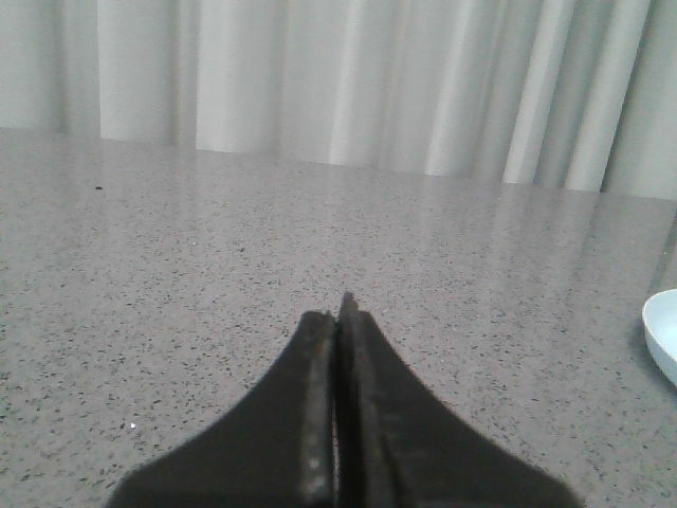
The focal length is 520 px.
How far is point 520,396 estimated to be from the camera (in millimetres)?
264

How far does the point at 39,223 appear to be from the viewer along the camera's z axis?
16.15 inches

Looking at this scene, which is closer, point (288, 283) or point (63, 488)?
point (63, 488)

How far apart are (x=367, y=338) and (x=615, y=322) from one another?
31.0 centimetres

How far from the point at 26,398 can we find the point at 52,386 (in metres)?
0.011

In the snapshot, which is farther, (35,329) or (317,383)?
(35,329)

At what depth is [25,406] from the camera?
8.78 inches

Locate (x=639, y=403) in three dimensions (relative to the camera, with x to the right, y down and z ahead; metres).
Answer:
(0.154, 0.089, 0.269)

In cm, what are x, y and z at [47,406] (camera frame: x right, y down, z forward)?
(-12.5, 7.6, 22.4)

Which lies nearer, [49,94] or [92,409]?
[92,409]

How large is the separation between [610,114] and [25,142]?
737 mm

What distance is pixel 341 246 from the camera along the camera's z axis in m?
0.432

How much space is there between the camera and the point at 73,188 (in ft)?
1.635

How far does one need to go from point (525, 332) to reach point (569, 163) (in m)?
0.467

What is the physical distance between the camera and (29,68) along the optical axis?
2.220 ft

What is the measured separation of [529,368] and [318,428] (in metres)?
0.247

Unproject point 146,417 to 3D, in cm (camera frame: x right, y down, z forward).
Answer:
(-8.3, 8.0, 22.4)

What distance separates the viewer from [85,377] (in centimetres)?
24.5

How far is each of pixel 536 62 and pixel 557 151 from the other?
0.417ft

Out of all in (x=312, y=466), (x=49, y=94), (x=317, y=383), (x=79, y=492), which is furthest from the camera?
(x=49, y=94)

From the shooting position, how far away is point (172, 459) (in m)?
0.062

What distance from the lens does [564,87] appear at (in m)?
0.675

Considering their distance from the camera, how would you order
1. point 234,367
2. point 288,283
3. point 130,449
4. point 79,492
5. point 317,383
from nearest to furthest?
point 317,383
point 79,492
point 130,449
point 234,367
point 288,283
